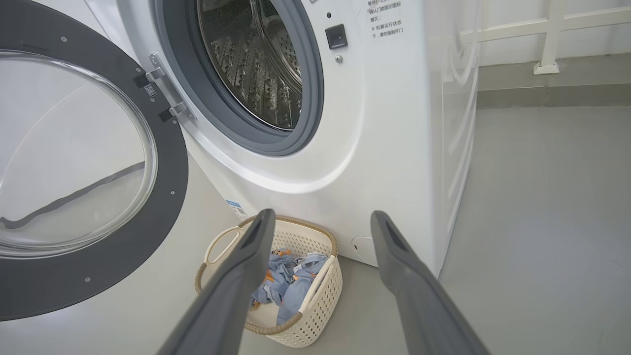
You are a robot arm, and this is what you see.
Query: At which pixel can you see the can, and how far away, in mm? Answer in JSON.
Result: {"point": null, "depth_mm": null}
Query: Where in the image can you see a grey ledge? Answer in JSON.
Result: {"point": [581, 74]}
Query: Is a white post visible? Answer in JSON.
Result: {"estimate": true}
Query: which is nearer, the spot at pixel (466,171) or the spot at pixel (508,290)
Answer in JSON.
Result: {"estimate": "spot at pixel (508,290)"}
